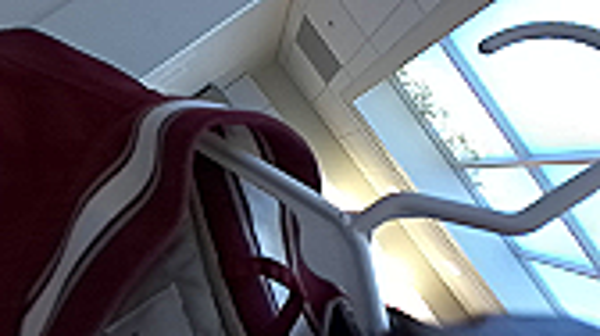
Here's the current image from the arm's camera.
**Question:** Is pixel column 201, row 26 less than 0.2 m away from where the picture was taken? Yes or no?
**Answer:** no

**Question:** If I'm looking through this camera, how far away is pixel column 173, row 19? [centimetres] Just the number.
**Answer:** 34.7

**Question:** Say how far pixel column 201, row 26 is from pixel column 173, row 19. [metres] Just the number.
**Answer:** 0.030

